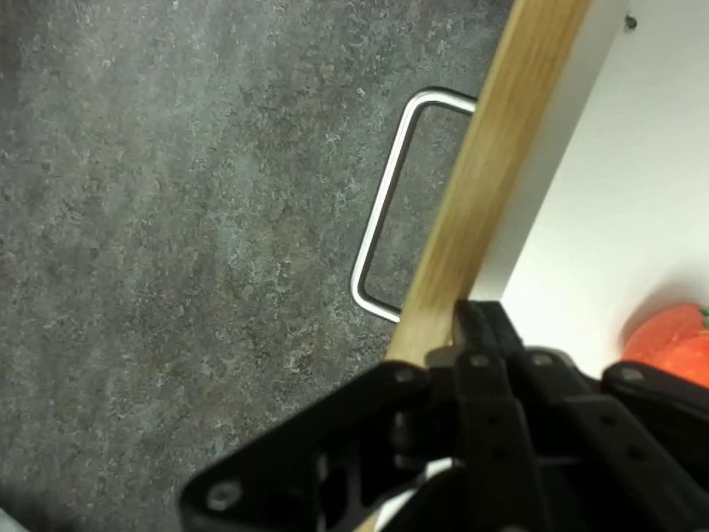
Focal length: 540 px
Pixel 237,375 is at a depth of 128 cm.
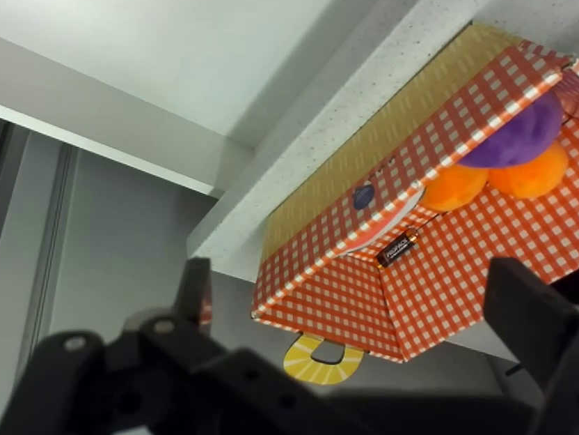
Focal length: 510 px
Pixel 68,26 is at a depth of 47 cm.
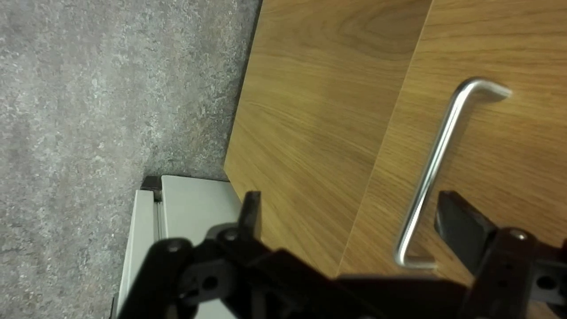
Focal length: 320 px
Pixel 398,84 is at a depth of 29 cm.
